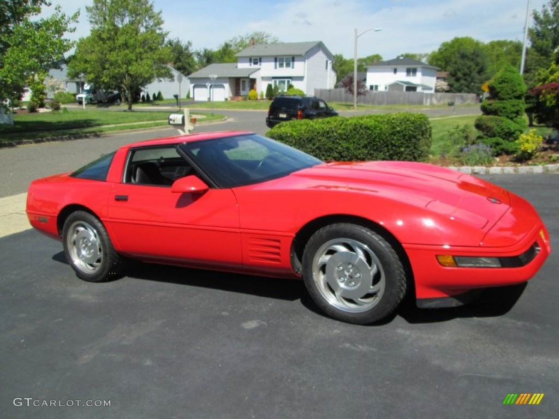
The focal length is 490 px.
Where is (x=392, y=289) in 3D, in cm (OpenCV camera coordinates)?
(77, 54, 330)

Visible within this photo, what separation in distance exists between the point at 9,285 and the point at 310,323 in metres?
3.21

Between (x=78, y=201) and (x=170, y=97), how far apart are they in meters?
73.6

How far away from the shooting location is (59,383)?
10.0 ft

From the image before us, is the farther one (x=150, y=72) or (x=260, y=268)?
(x=150, y=72)

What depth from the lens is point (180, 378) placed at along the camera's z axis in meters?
3.02

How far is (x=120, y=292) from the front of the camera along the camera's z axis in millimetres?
4547

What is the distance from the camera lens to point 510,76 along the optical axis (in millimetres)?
10992

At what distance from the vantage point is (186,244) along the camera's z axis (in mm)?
4133

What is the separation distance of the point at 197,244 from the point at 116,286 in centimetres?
119

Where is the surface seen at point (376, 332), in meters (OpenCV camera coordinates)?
(0.68, 0.87, 3.42)

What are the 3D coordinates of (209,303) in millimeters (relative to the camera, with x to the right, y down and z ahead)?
(-593, 797, 4141)

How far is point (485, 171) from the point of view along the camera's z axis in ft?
32.2

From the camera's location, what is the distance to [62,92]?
170 feet

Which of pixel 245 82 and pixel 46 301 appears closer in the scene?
pixel 46 301

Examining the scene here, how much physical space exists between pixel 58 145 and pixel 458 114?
89.3 feet

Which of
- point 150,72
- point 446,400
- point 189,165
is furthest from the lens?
point 150,72

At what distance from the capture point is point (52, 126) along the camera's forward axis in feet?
75.9

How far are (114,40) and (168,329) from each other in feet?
129

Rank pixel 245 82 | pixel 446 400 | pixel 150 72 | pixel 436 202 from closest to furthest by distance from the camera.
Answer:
pixel 446 400 < pixel 436 202 < pixel 150 72 < pixel 245 82

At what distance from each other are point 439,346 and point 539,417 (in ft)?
2.60

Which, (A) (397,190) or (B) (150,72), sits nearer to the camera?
(A) (397,190)

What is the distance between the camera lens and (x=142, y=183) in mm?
4637
